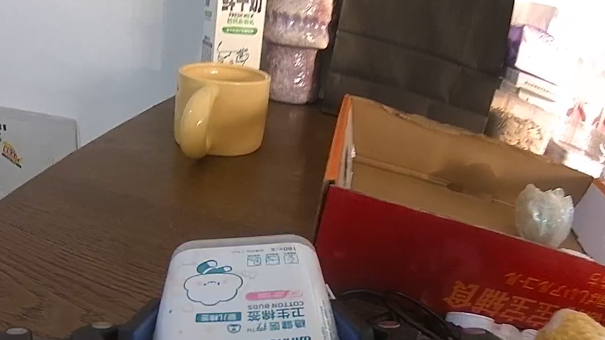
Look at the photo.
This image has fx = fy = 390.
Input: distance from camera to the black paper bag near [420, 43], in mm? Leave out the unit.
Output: 491
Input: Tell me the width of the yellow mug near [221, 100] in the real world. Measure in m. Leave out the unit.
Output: 0.092
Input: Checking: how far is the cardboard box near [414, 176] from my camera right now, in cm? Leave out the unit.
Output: 40.1
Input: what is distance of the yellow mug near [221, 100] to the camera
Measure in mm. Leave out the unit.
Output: 353
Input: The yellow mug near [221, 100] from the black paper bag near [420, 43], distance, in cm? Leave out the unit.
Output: 33.7
